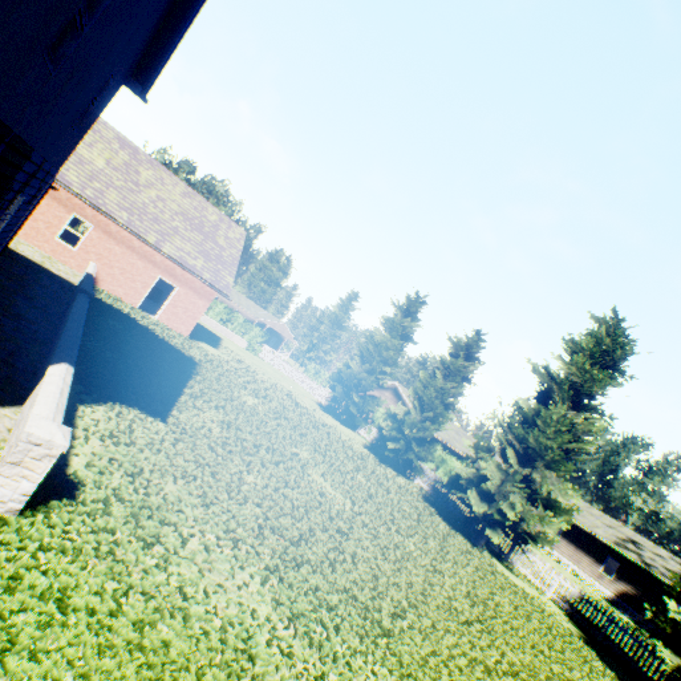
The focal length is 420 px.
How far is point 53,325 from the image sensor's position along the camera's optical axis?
1106cm

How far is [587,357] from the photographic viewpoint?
21.5 m

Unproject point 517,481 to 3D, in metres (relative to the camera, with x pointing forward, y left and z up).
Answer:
(19.66, -7.95, -6.34)

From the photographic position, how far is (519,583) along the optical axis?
19.9 m

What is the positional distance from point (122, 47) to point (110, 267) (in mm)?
15049

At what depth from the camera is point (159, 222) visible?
23.4 meters

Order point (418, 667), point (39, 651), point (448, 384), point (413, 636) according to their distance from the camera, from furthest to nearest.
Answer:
point (448, 384) → point (413, 636) → point (418, 667) → point (39, 651)

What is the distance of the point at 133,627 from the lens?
419 centimetres

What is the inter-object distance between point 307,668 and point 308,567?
8.05ft

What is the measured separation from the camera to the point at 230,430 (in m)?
12.5

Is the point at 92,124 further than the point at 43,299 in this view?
No

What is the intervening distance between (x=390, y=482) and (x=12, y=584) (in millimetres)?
19857

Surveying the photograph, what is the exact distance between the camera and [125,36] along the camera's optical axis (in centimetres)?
844

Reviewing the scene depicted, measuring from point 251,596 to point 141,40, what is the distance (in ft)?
40.3

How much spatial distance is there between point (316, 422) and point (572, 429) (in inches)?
532

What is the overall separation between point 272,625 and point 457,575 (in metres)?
10.2

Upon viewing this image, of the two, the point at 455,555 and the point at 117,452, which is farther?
the point at 455,555

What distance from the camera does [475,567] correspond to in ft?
55.7

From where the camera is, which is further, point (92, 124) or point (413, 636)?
point (92, 124)

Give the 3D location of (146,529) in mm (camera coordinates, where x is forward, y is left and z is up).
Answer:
(5906, 2713, -2625)

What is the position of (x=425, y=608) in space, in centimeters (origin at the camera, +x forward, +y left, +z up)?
(961, -186, -592)

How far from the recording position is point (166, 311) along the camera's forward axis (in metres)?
23.6

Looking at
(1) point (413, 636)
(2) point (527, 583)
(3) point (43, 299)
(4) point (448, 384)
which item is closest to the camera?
(1) point (413, 636)
